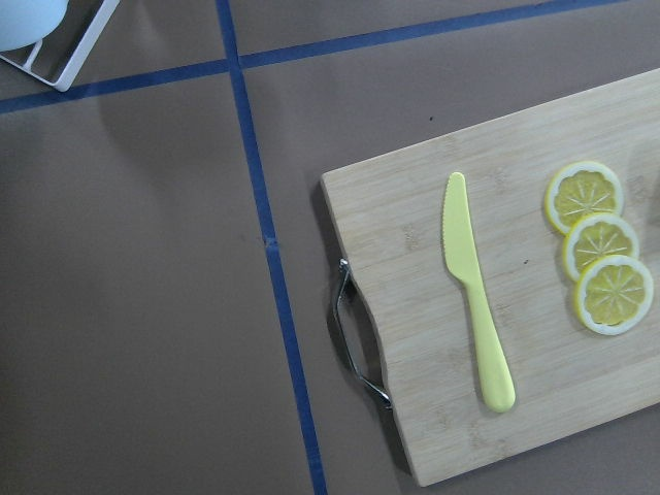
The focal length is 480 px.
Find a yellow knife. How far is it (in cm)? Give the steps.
Location: (498, 391)
Endpoints: (447, 185), (500, 411)
Apparent size = sqrt((500 - 447)^2 + (411 - 185)^2) = 232 px
Actual size: about 16.9 cm
Distance = focal length * actual size / apparent size = 480 * 16.9 / 232 = 35.0 cm
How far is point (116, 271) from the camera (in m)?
0.347
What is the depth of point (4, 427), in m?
0.339
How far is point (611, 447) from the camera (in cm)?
36.5
